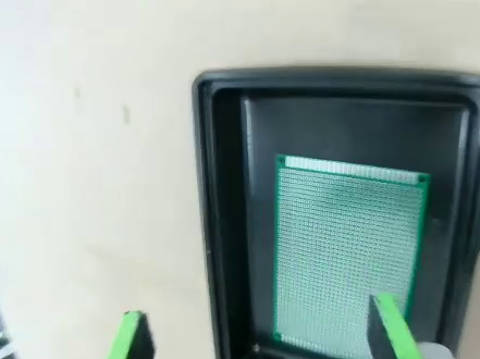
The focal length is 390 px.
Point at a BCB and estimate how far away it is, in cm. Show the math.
Pixel: (349, 251)
Edge pixels: (275, 254), (415, 272)
Span in pixels = √((415 - 275)² + (272 - 254)²) = 141 px
Physical span ≈ 7.9 cm
Depth = focal length × physical span / span in pixels = 390 × 7.9 / 141 = 21.9 cm
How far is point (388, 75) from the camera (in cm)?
14.4
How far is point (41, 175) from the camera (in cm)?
31.5
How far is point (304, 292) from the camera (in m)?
0.22
